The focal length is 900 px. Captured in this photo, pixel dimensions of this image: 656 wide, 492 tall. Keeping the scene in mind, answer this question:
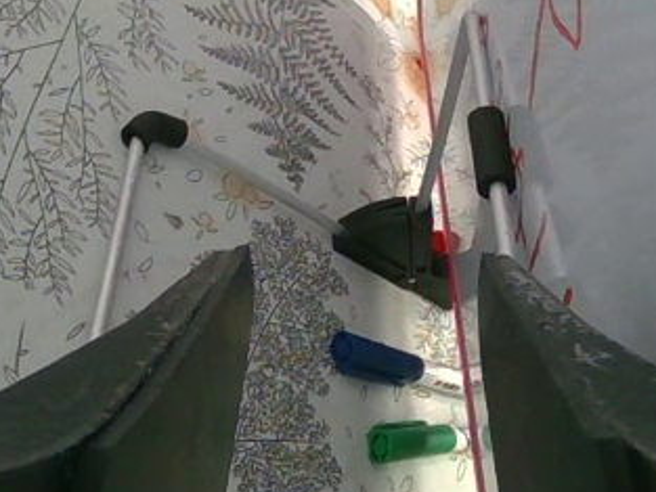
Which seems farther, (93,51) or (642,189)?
(93,51)

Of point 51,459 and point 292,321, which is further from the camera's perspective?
point 292,321

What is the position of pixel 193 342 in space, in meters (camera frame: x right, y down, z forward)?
(-0.015, 0.011, 0.104)

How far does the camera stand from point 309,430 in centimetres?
31.0

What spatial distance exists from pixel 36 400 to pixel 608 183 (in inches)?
3.85

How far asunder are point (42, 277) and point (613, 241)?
6.82 inches

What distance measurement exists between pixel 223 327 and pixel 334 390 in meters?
0.21

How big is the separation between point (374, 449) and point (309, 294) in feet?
0.20

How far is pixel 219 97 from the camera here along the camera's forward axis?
0.36 metres

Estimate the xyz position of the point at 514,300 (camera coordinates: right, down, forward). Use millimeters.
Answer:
(24, 7, 116)

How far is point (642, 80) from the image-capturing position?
14.1cm

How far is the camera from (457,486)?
352mm

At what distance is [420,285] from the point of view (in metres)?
0.39

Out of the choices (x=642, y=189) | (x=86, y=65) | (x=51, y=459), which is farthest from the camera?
(x=86, y=65)

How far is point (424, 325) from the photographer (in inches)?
15.11

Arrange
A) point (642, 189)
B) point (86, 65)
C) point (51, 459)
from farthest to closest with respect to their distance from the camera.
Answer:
1. point (86, 65)
2. point (642, 189)
3. point (51, 459)

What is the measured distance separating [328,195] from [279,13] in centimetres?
10.0

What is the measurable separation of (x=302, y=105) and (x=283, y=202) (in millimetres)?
66

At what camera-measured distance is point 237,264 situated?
13.6cm

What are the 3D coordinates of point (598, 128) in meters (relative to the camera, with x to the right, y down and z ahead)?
(0.047, -0.021, 0.154)

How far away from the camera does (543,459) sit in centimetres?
7.9

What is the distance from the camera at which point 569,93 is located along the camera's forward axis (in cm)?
16.8

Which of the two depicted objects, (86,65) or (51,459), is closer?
(51,459)
